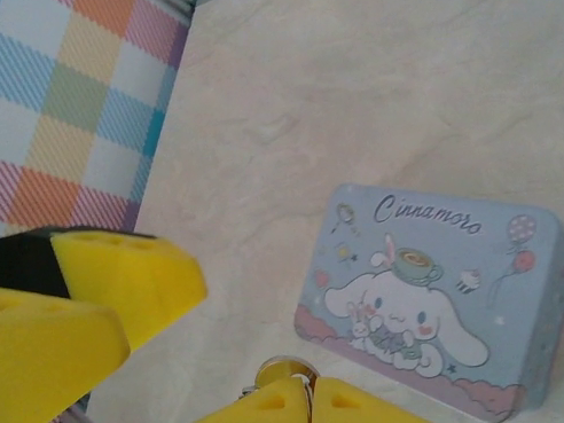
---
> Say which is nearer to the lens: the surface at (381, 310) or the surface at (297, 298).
the surface at (381, 310)
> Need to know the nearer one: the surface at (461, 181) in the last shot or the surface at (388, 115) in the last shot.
the surface at (461, 181) in the last shot
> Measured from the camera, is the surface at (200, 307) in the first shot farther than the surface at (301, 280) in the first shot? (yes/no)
yes
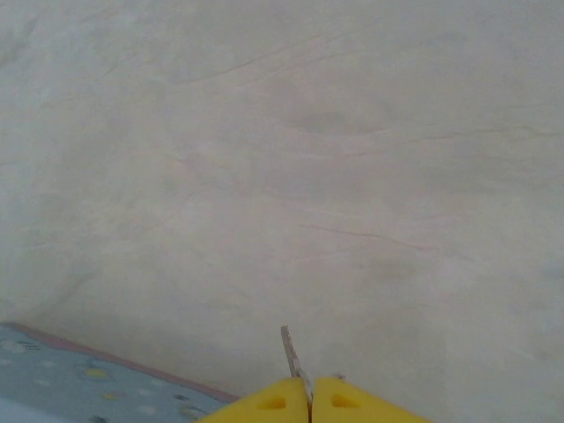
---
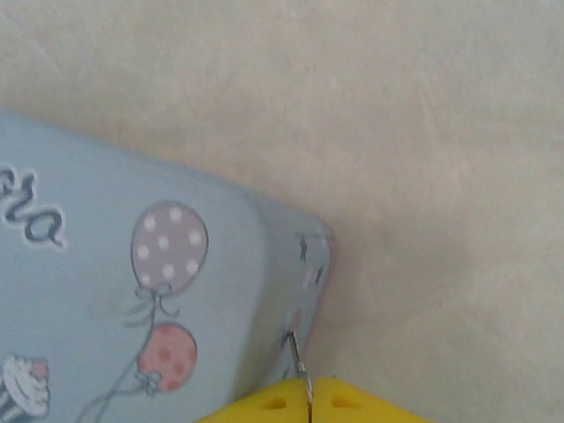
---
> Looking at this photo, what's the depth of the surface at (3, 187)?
9.9 cm
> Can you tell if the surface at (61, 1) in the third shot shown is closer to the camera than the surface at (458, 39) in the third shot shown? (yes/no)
no
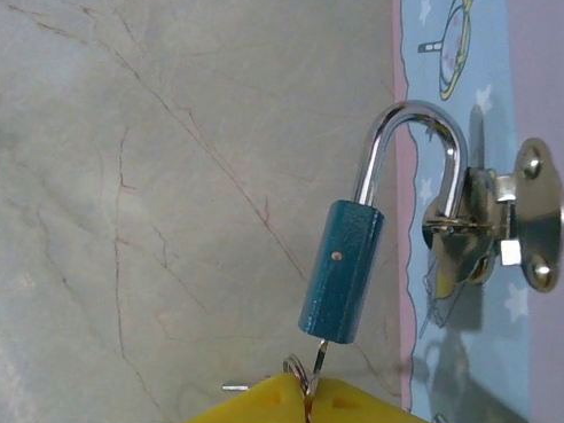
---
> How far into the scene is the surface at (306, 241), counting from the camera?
12.6 cm
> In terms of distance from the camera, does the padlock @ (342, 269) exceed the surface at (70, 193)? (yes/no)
no
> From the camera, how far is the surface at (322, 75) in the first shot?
53.1 cm
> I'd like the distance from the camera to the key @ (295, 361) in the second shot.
19.1 cm
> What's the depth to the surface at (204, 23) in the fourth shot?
13.1 cm
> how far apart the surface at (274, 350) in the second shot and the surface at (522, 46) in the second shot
17.1 cm
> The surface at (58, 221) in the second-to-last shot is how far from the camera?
9.4 cm
